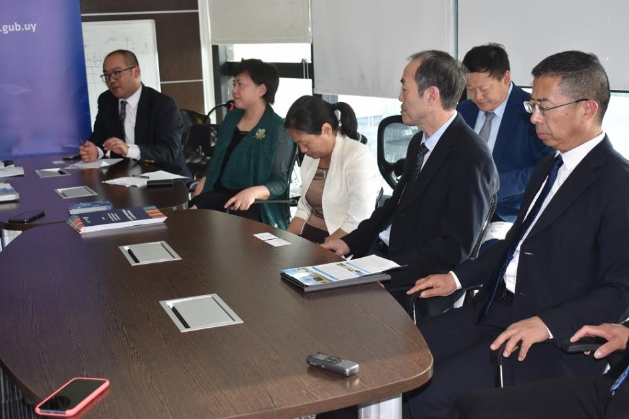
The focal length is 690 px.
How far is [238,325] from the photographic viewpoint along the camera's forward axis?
70.1 inches

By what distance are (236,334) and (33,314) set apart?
1.99 feet

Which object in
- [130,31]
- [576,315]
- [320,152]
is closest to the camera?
[576,315]

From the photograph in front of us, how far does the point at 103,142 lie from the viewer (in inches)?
192

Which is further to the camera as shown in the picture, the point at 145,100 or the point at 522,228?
the point at 145,100

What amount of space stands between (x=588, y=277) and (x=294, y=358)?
0.95 m

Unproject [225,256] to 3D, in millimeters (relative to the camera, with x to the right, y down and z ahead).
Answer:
(-309, 163, 2408)

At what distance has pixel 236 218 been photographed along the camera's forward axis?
2971 millimetres

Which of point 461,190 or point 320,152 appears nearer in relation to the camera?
point 461,190

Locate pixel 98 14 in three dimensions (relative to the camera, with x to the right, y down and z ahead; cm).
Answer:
(-200, -181, 639)

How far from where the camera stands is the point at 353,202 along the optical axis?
10.4ft

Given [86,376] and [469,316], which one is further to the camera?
[469,316]

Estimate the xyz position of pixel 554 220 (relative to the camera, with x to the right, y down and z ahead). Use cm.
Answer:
(71, 3, 203)

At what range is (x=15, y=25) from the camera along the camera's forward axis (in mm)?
5047

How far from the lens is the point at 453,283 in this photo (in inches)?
92.4

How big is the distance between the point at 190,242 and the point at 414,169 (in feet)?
3.03

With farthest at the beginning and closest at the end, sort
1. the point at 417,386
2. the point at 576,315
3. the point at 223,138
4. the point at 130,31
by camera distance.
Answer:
the point at 130,31 > the point at 223,138 > the point at 576,315 > the point at 417,386

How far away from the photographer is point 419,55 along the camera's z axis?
2672mm

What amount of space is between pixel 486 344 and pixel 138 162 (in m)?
2.87

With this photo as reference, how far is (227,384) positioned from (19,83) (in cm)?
440

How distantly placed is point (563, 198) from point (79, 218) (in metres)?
1.90

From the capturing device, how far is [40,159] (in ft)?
15.6

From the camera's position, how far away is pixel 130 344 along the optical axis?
168 cm
